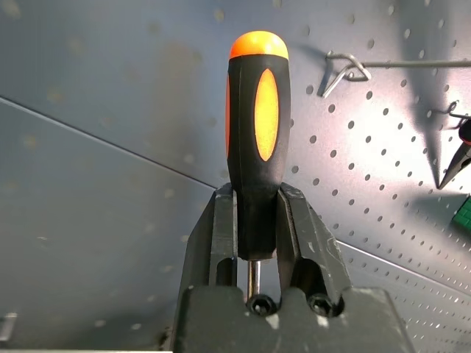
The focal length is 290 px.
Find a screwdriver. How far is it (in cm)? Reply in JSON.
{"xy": [257, 88], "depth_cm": 10.3}
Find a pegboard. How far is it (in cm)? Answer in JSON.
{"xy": [113, 156], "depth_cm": 15.6}
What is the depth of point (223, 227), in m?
0.090
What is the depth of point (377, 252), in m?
0.300
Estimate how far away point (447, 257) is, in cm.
37.5
